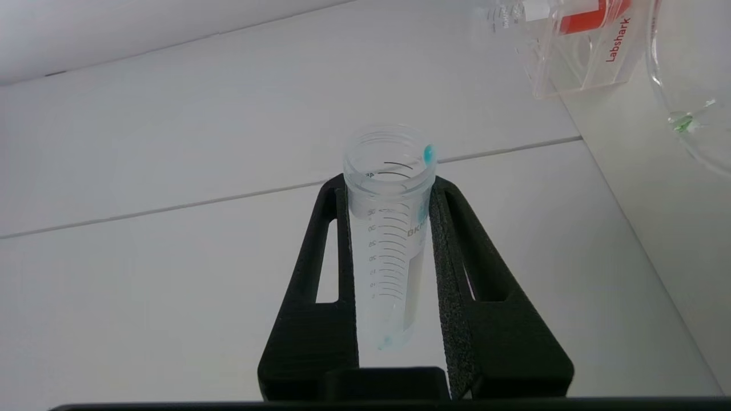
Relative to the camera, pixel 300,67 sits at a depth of 572 mm.
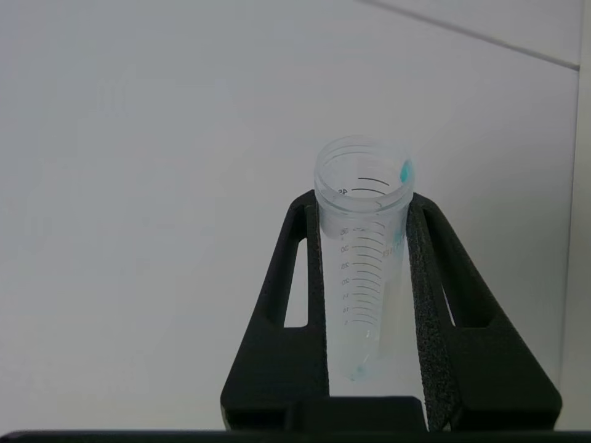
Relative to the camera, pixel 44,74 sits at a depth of 313 mm.
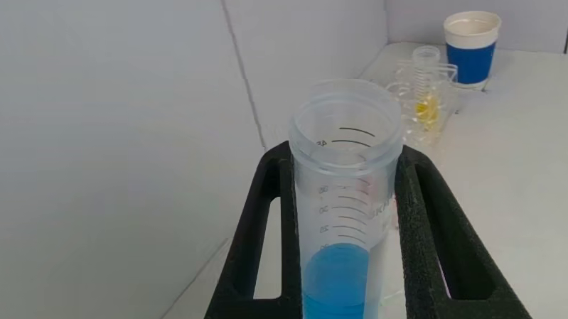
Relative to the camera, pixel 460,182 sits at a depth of 546 mm.
